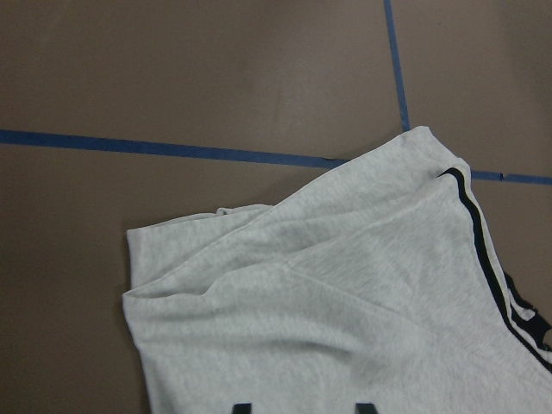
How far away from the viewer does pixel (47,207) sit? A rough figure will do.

About 282 mm

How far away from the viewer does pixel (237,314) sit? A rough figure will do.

About 303 mm

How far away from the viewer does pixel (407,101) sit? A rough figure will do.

About 433 mm

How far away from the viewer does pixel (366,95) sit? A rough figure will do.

About 414 mm

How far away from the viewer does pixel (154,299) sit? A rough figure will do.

About 290 mm

